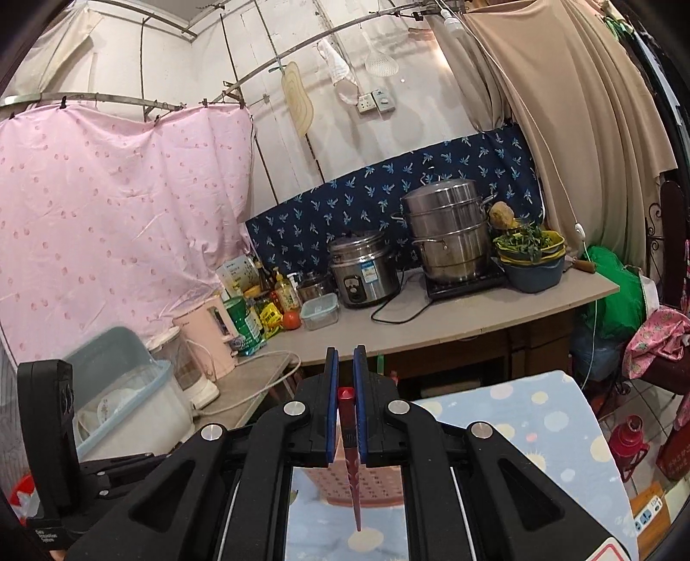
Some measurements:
[request] How much distance separates the camera from the spot at <393, 508>? Measure in centimetres.
[reply] 29.9
[request] From where the camera is, is the spot at <211, 253> the more distant one compared to the spot at <475, 294>? Write 1 for yes and 0 for no.
[reply] 1
[request] Can you tell how far the spot at <261, 329> is from the camera? Measure in centimetres.
[reply] 111.3
[request] What distance separates the spot at <268, 95> from the camera? Measure in centimetres.
[reply] 114.3
[request] Which is the closer of the two, the spot at <374, 137> or the spot at <290, 387>?
[reply] spot at <290, 387>
